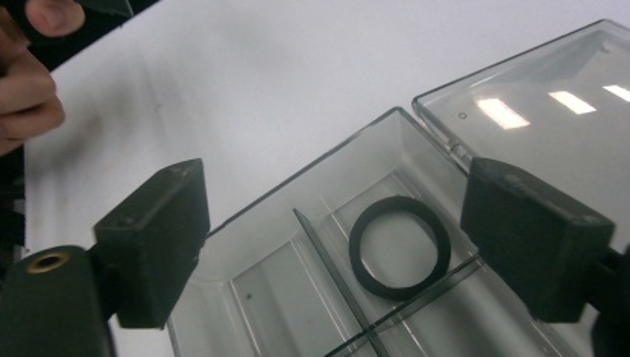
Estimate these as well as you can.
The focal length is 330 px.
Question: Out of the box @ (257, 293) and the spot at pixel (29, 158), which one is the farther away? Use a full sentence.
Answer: Given the box @ (257, 293) and the spot at pixel (29, 158), the farther one from the lens is the spot at pixel (29, 158).

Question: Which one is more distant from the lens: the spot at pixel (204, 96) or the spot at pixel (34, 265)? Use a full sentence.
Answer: Comparing the spot at pixel (204, 96) with the spot at pixel (34, 265), the object at greater depth is the spot at pixel (204, 96).

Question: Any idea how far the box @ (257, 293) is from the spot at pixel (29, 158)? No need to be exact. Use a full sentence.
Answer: The segment joining the box @ (257, 293) and the spot at pixel (29, 158) has a length of 26 cm.

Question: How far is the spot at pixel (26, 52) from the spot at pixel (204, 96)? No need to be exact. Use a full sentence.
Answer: A straight line from the spot at pixel (26, 52) to the spot at pixel (204, 96) would be 11 cm long.

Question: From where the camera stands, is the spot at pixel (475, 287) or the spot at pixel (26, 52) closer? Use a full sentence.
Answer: Weighing the spot at pixel (475, 287) against the spot at pixel (26, 52) for camera distance, the nearer is the spot at pixel (475, 287).

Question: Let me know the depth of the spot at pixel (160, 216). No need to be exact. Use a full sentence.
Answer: The spot at pixel (160, 216) appears at a camera distance of 7 cm.

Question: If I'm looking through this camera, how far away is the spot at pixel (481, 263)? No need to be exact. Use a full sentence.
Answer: Along the camera's viewing axis, the spot at pixel (481, 263) is 14 cm out.

